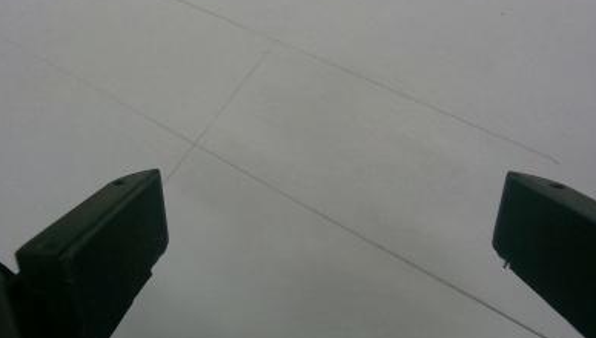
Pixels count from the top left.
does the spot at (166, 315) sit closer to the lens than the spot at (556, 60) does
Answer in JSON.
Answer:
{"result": true}
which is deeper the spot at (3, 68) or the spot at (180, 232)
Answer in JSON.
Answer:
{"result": "spot at (3, 68)"}
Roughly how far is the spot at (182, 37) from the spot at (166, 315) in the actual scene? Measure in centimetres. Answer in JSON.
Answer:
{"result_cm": 18.2}
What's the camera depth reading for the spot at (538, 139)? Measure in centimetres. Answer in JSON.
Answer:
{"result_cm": 19.4}
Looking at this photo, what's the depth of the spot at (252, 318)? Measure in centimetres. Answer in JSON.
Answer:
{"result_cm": 16.5}
